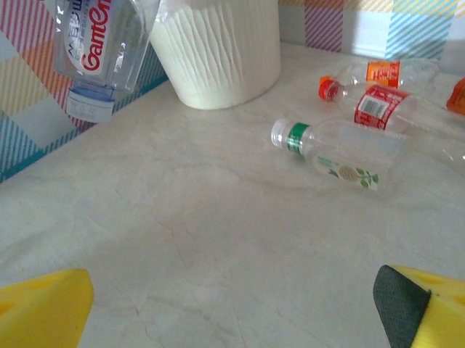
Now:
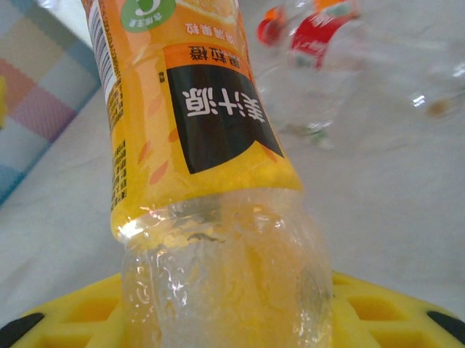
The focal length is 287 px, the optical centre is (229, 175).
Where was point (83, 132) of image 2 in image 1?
[122, 127]
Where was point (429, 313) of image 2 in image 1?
on the gripper
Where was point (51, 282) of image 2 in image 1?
[67, 258]
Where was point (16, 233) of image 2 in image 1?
[30, 204]
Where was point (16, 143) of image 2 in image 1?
[48, 120]
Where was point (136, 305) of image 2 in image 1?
moved
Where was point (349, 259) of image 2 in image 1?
hidden
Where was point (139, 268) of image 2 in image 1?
moved
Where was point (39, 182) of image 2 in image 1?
[64, 161]
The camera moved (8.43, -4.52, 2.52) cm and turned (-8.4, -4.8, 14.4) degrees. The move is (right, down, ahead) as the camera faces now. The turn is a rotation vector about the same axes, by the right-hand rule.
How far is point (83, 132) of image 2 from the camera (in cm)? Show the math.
Match in image 1: (122, 127)
Lens distortion: small
Corrected for the turn = (122, 127) rotated by (8.4, 4.8, -14.4) degrees = (132, 110)
Disparity in x = 132 - 83 = 49 px
Pixels from centre = 132 - 229 = -97 px
Depth = (focal length × move right - pixels from centre × move ahead) / disparity = (287 × 8.43 - (-97) × 2.52) / 49 = (2419.41 - (-244.44)) / 49 = 2663.85 / 49 = 54.4 cm
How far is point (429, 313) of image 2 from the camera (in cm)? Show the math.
Match in image 1: it moves with the camera, so can't triangulate
Estimated depth ≈ 6.1 cm
